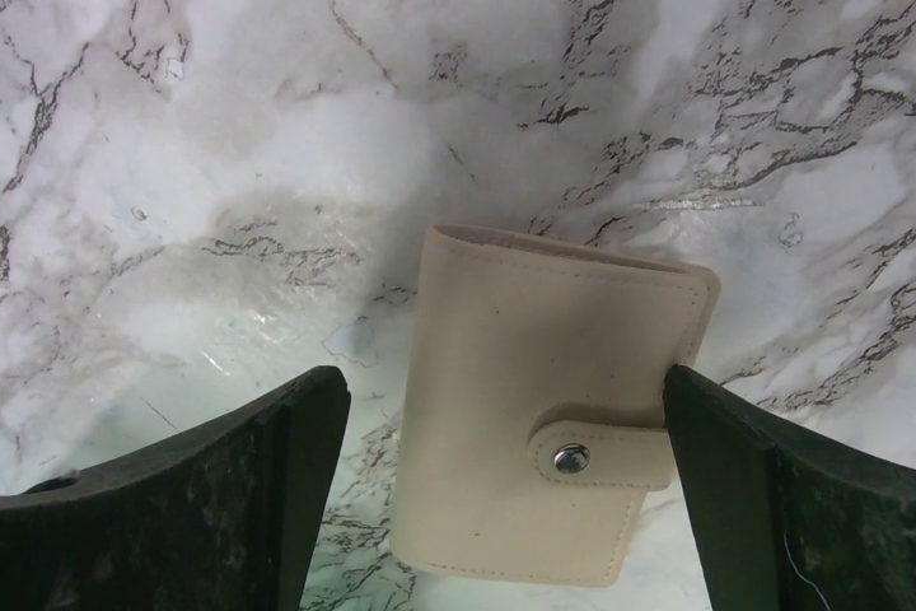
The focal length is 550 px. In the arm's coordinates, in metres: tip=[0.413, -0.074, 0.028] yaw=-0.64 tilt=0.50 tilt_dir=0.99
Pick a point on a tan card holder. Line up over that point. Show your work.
Tan card holder: at (557, 327)
Going straight down, the gripper lands at: (503, 378)
Offset right in the image ≈ 0.015 m
Offset up in the image ≈ 0.019 m
Image right, in the arm's axes = (cos(yaw), sin(yaw)) = (cos(-0.64), sin(-0.64)) = (0.802, -0.597)
Image up, in the arm's axes = (-sin(yaw), cos(yaw)) = (0.597, 0.802)
Move = offset right · image right + offset up · image up = 0.015 · (0.802, -0.597) + 0.019 · (0.597, 0.802) = (0.023, 0.006) m
Target = tip + move = (0.413, -0.074) + (0.023, 0.006) = (0.436, -0.068) m
Length of the move = √(0.023² + 0.006²) = 0.024 m
Lined up before moving (within 0.02 m)? 0.024 ≥ 0.02, so no
